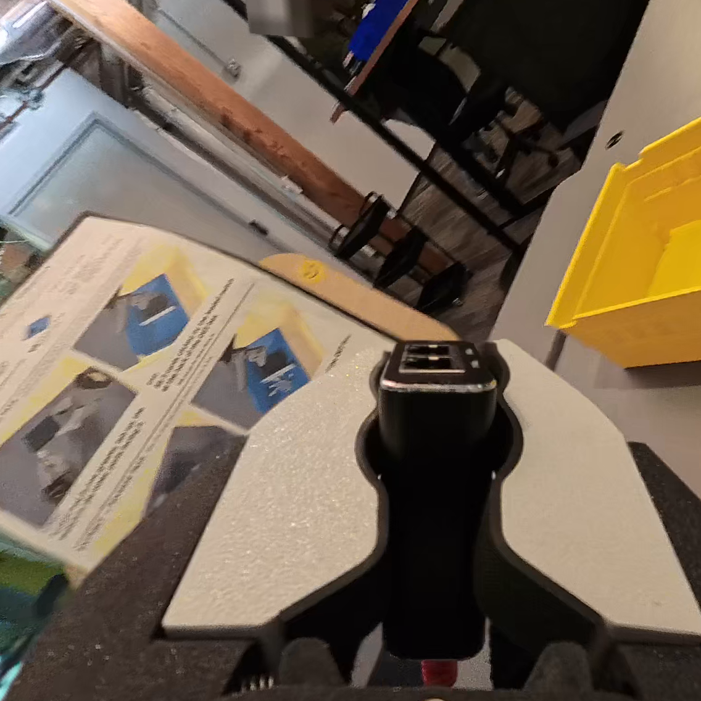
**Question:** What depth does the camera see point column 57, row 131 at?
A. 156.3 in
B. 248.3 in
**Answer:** A

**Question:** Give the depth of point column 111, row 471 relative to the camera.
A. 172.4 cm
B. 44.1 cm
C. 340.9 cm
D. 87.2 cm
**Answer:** B

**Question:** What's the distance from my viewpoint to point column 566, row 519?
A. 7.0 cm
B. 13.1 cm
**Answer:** A

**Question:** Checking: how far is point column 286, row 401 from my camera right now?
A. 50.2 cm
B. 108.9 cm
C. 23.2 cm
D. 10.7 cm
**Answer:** D

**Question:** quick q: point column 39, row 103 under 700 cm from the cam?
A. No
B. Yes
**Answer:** B

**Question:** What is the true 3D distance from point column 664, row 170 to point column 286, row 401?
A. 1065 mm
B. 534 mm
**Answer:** B

